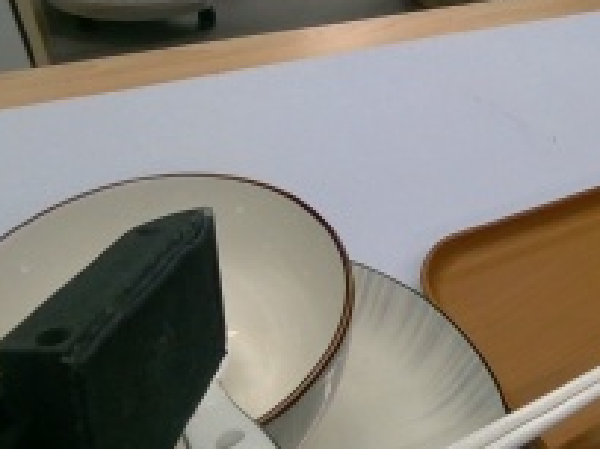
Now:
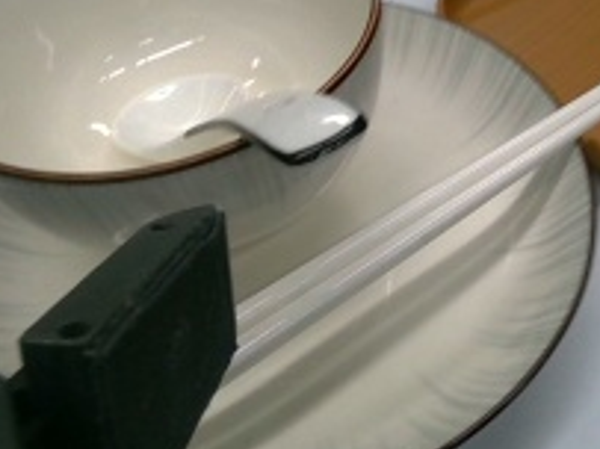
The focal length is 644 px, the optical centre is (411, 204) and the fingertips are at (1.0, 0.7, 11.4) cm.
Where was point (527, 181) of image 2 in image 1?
out of view
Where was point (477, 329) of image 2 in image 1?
out of view
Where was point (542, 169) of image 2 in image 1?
out of view
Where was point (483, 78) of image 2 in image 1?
[446, 358]
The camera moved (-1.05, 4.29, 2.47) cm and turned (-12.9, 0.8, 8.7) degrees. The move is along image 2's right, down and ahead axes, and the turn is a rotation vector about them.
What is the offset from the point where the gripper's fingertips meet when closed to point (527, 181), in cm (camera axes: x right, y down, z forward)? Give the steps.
Same point in image 1: out of view, so can't triangulate
Depth by eye ≈ 19.9 cm
Right of the camera = (x - centre x) * depth / focal length = (527 - 411) * 19.9 / 644 = 3.6 cm
Down from the camera = (y - centre y) * depth / focal length = (181 - 204) * 19.9 / 644 = -0.7 cm
Offset = (right, down, depth) - fingertips = (3.6, -0.7, 19.9) - (1.0, 0.7, 11.4) = (2.6, -1.4, 8.5) cm
Between the fingers? no
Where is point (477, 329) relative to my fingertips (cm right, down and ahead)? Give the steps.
Same point in image 1: out of view, so can't triangulate
Depth by eye ≈ 17.3 cm
Right of the camera = (x - centre x) * depth / focal length = (477 - 411) * 17.3 / 644 = 1.8 cm
Down from the camera = (y - centre y) * depth / focal length = (329 - 204) * 17.3 / 644 = 3.4 cm
Offset = (right, down, depth) - fingertips = (1.8, 3.4, 17.3) - (1.0, 0.7, 11.4) = (0.8, 2.7, 5.9) cm
Between the fingers? no
